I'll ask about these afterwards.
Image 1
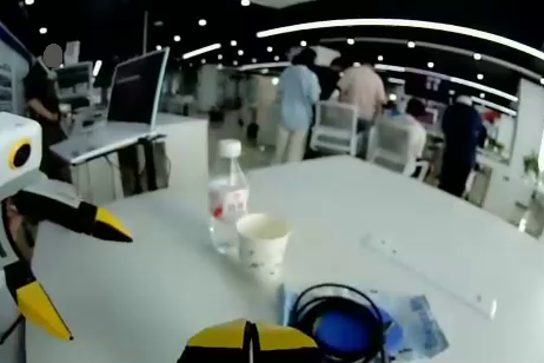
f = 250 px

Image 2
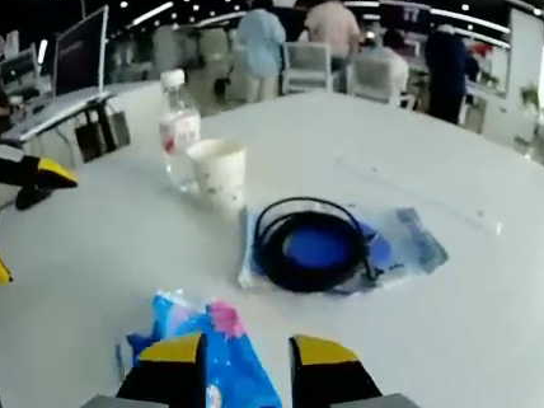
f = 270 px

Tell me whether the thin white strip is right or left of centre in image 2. left
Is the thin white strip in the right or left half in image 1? right
